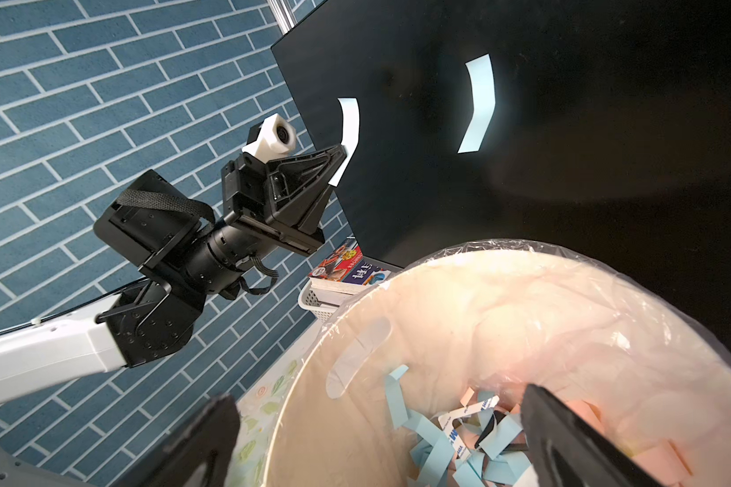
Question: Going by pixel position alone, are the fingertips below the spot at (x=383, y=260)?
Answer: yes

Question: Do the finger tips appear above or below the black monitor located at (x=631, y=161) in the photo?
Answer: below

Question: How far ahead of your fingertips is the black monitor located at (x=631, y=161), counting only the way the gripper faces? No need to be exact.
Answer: ~14 centimetres

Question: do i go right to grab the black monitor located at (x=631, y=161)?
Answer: yes

